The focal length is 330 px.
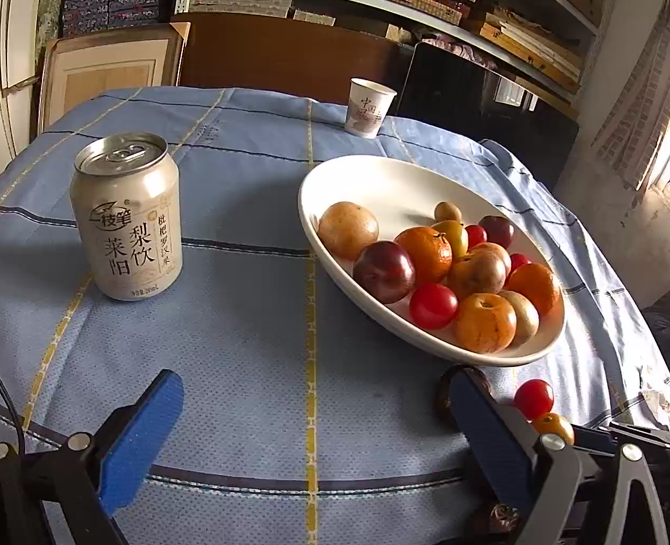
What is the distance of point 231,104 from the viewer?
1.533 feet

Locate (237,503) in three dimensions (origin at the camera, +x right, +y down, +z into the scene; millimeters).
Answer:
(-44, 106, 119)

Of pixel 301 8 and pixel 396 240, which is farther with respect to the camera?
pixel 301 8

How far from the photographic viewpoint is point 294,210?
0.29m

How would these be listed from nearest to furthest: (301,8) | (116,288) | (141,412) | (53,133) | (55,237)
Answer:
(141,412) → (116,288) → (55,237) → (53,133) → (301,8)

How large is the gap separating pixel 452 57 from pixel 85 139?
1266 mm

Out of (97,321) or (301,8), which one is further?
(301,8)

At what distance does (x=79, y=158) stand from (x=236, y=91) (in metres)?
0.47

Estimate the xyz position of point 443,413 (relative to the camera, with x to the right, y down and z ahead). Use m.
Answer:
(0.065, 0.082, 0.173)

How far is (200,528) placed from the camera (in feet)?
0.34

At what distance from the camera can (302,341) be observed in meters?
0.20

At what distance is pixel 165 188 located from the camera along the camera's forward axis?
150 mm

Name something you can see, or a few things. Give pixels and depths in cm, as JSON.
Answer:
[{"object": "cloth-covered table", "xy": [241, 357], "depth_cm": 17.7}]

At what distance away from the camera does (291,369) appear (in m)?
0.18

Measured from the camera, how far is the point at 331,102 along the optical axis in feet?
3.87

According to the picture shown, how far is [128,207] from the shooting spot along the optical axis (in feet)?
0.44

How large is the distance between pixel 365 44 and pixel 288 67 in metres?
0.32

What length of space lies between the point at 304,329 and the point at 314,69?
1.21m
